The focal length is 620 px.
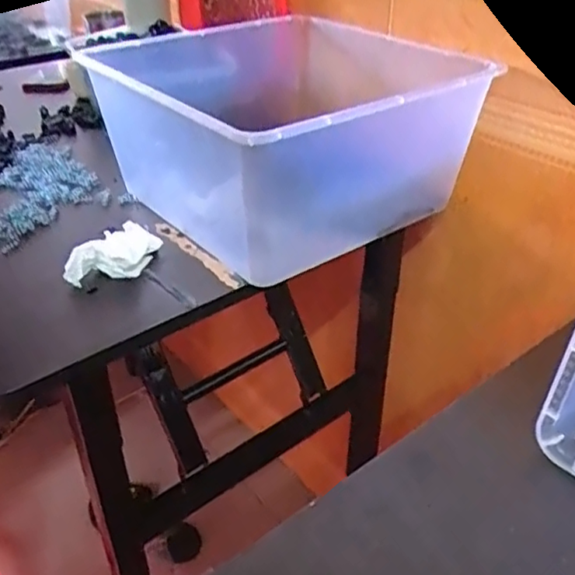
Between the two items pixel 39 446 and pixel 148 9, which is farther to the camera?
pixel 39 446

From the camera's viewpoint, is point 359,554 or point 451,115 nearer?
point 359,554

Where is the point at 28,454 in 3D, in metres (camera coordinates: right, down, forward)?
(-0.519, 0.334, 1.233)

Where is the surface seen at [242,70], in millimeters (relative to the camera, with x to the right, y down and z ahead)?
(-52, -252, 714)

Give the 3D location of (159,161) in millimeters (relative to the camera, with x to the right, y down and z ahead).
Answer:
(-129, -128, 621)

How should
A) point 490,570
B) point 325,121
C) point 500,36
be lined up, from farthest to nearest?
1. point 500,36
2. point 325,121
3. point 490,570

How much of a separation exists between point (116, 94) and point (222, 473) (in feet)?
1.260

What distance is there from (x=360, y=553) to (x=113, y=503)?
340 millimetres

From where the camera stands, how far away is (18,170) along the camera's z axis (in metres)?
0.628

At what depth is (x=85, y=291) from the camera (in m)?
0.518

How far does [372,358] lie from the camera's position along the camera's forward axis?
0.728 metres

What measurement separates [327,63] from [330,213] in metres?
0.270

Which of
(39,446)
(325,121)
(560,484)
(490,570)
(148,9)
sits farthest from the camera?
(39,446)

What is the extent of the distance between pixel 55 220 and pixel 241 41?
0.926 feet

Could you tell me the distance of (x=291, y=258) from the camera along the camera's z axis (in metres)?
0.500

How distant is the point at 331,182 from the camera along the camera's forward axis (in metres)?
0.467

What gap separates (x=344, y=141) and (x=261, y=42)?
306 millimetres

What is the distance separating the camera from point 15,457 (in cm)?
122.6

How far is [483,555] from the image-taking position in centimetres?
31.7

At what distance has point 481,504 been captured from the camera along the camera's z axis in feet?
1.114

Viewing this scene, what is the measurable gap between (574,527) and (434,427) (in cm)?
9.0

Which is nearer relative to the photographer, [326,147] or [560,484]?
[560,484]

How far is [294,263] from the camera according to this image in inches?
19.93
